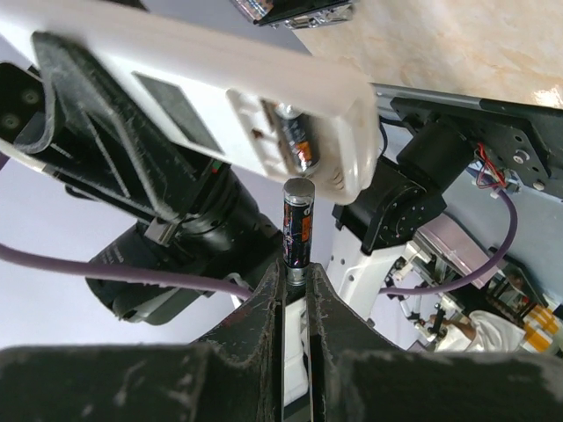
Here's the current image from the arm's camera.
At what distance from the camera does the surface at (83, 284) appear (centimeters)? 64.5 centimeters.
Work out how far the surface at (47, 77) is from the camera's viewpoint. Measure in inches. 5.0 inches.
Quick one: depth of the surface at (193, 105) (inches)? 4.4 inches.
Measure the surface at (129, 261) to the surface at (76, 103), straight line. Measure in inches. 5.5 inches.
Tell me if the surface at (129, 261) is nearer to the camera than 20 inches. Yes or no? Yes.
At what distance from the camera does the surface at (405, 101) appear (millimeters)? 426 millimeters.
